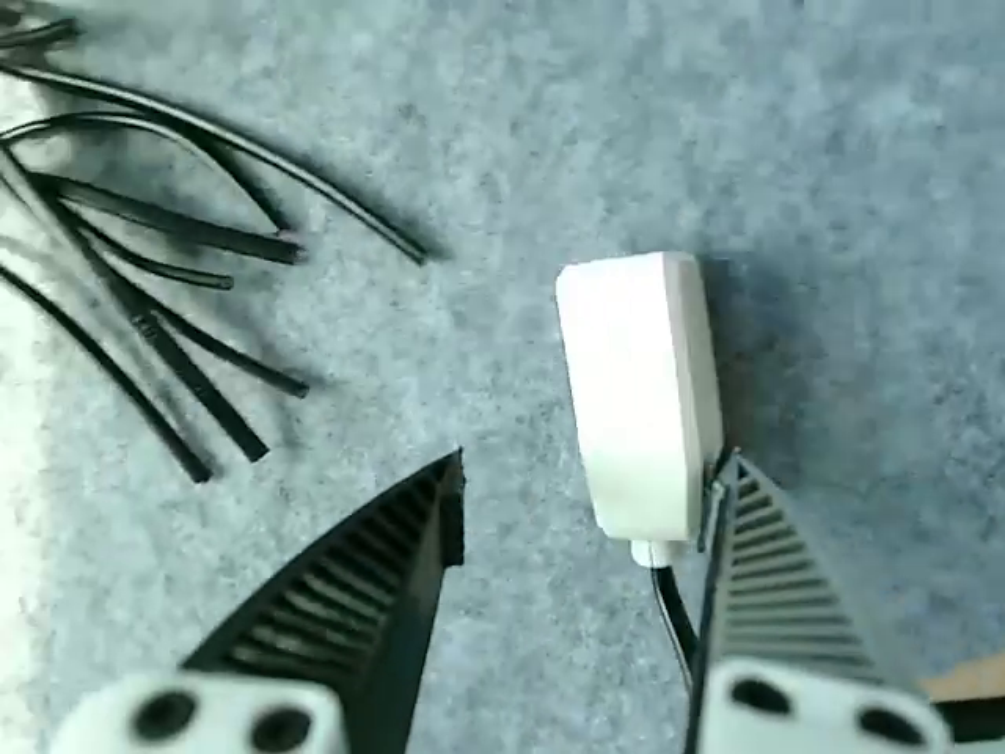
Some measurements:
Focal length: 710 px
the white plug at pixel (633, 313) grip opening: 2.7 cm
